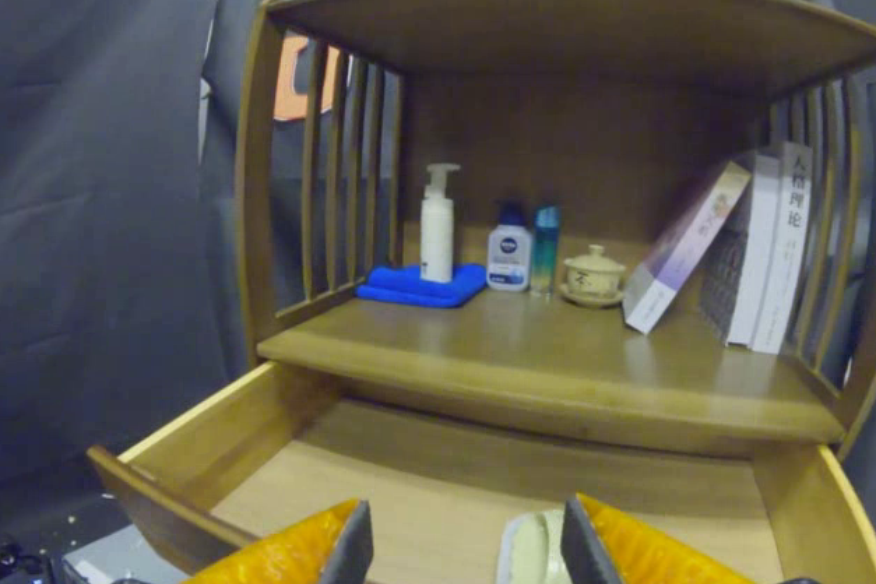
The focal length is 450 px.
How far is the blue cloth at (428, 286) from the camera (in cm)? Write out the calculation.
Physical size ≈ 16.5 cm
Edge pixels: (359, 289), (483, 285)
Size in pixels = sqrt((483 - 359)^2 + (289 - 285)^2) = 124 px
Depth = focal length * physical size / size in pixels = 450 * 16.5 / 124 = 59.9 cm
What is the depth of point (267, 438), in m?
0.395
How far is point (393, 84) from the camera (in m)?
0.585
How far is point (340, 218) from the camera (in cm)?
55.2
